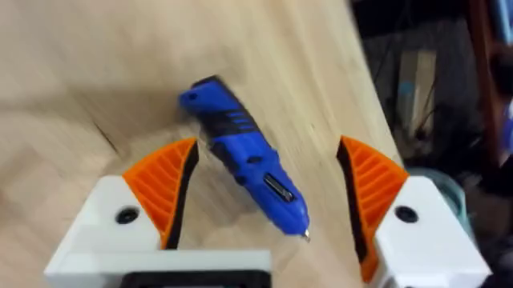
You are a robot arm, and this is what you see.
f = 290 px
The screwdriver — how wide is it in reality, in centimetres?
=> Approximately 5 cm
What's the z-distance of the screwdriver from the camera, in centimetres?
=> Approximately 28 cm
